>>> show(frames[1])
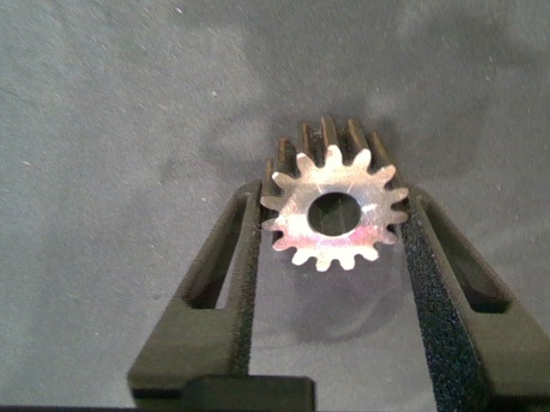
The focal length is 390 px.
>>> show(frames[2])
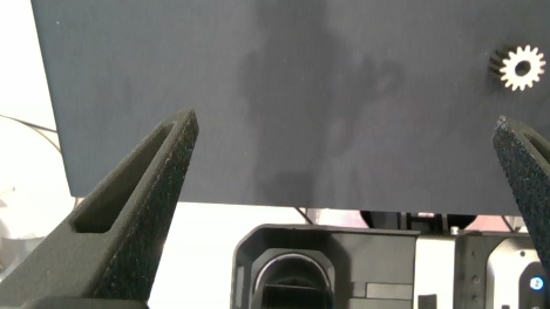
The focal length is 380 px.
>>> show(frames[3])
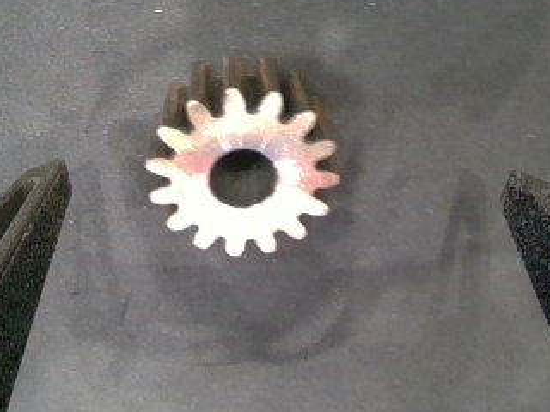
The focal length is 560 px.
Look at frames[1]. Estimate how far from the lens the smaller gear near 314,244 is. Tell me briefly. About 11.9 cm from the camera.
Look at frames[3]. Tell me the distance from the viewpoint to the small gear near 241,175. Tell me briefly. Approximately 12.7 cm.
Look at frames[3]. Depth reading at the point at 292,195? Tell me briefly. Maybe 12.5 cm.
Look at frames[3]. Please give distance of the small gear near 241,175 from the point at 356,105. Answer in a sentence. It's about 3.6 cm.
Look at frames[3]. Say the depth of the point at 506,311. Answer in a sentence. I'd say 18.4 cm.
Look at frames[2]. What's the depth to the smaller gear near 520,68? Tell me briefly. 33.3 cm, roughly.
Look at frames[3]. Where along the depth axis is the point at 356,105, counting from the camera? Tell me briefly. 14.0 cm.
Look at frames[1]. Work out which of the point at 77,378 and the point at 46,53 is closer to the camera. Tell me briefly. Going with the point at 46,53.
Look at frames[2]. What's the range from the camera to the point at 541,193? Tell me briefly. Somewhere near 9.2 cm.
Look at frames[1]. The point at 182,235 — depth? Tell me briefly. Roughly 14.3 cm from the viewpoint.
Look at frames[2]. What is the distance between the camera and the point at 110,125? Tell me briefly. Around 40.4 cm.
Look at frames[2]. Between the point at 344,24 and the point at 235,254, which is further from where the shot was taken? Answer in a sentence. My answer is the point at 235,254.
